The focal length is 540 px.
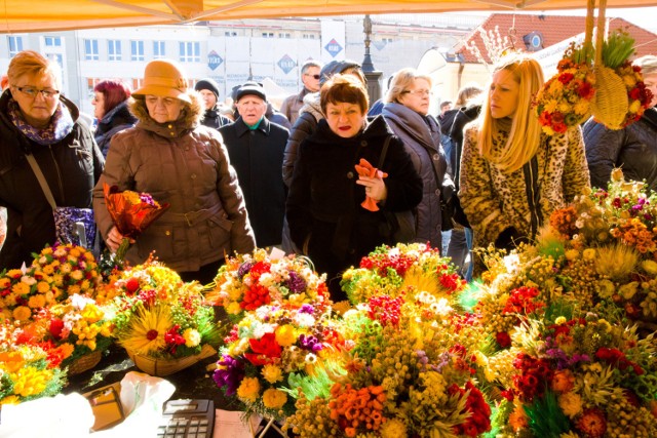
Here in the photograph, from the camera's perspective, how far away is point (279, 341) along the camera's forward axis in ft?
5.01

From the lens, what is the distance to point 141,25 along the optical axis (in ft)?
11.3

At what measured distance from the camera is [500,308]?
6.07ft

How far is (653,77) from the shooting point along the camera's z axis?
10.1ft

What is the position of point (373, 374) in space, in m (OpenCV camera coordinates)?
(0.11, 0.37, 1.29)

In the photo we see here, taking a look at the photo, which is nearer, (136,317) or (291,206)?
(136,317)

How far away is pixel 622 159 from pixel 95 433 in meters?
3.18

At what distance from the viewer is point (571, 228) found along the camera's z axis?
2047 millimetres

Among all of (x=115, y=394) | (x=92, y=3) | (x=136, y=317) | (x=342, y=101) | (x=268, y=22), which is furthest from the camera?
(x=268, y=22)

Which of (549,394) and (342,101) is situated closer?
(549,394)

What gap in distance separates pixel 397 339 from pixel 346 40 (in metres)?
25.6

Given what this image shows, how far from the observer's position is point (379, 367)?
128cm

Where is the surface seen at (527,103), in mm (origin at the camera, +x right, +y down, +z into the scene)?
(926, -541, 2521)

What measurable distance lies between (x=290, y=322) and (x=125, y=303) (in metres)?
0.71

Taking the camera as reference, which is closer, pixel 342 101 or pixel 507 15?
pixel 342 101

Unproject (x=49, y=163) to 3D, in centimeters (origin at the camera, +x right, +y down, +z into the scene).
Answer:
(-152, -30, 294)

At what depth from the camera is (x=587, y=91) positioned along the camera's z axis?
178cm

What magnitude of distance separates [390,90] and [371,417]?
114 inches

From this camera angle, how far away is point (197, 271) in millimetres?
2922

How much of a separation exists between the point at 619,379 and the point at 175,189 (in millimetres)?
2183

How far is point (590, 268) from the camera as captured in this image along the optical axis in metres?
1.85

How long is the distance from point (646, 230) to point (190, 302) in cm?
159

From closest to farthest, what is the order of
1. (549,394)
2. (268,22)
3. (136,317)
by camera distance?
(549,394) < (136,317) < (268,22)
